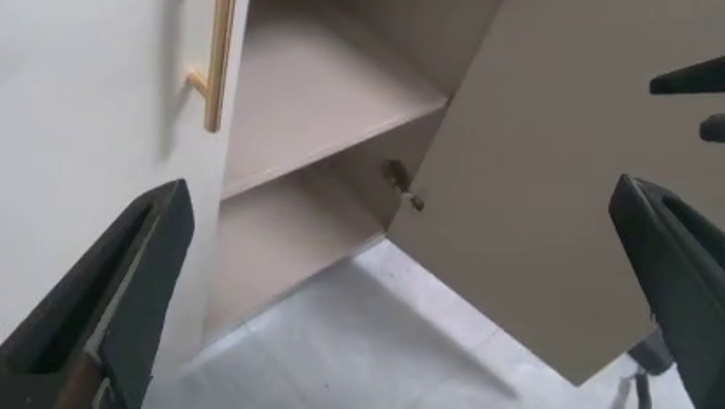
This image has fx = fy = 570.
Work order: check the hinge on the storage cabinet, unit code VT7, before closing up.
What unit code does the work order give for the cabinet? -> VT7
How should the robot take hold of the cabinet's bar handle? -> Grip it around the bar, gently
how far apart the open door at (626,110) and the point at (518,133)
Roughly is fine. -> roughly 5 in
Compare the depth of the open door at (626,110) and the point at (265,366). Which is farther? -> the point at (265,366)
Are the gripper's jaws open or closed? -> Open
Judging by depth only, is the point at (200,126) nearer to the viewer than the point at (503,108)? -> yes
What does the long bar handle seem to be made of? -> It seems to be made of metal with a gold-coloured finish.
